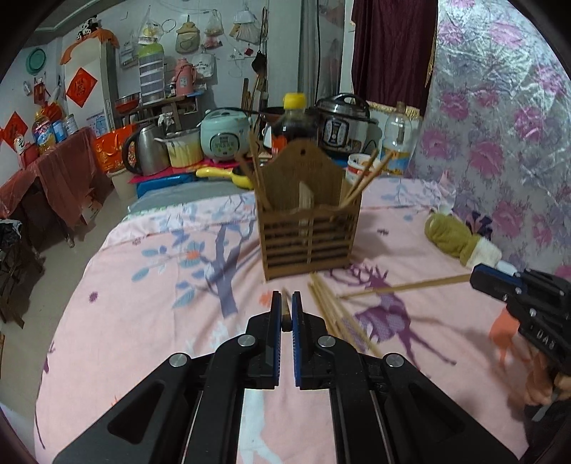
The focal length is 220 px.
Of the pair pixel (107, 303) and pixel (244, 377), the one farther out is pixel (107, 303).
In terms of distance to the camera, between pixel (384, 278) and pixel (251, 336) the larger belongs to pixel (384, 278).
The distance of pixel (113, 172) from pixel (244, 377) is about 2024 mm.
